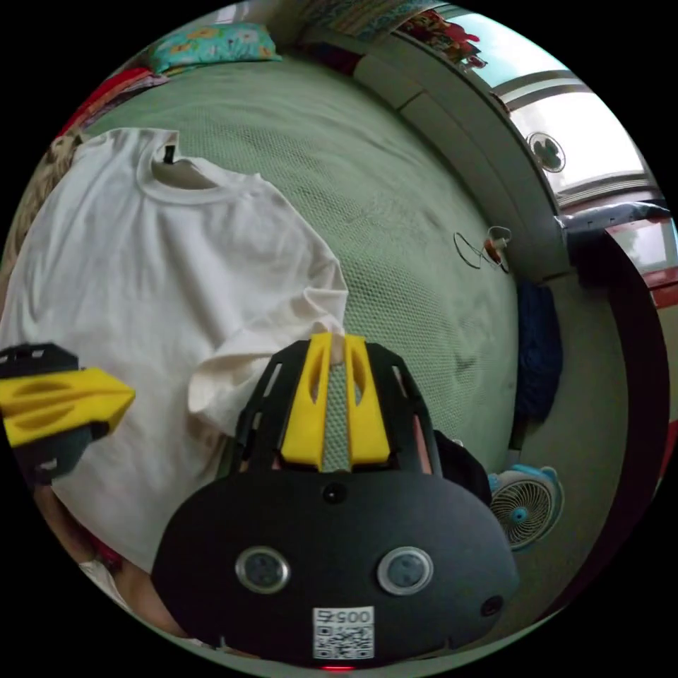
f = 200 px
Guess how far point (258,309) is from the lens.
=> 7.2 inches
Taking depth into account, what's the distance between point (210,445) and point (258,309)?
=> 5.5 inches
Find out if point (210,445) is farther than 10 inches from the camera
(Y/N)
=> N
